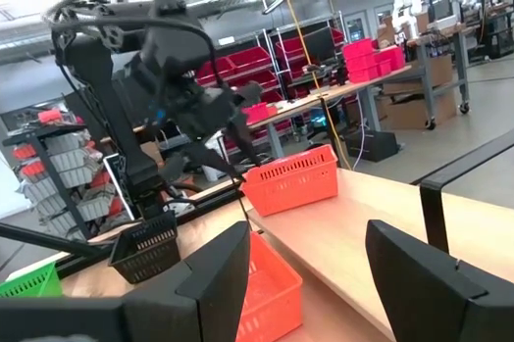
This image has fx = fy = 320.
<question>So how long's the orange basket near (x=289, y=182)? Roughly is fine.</question>
<answer>6 in</answer>
<question>What width must the gripper clear to close on the orange basket near (x=289, y=182)? Roughly is fine.</question>
<answer>3 in</answer>
<question>Depth of the black basket near (x=145, y=253) from the viewer? Roughly is fine.</question>
<answer>20 in</answer>
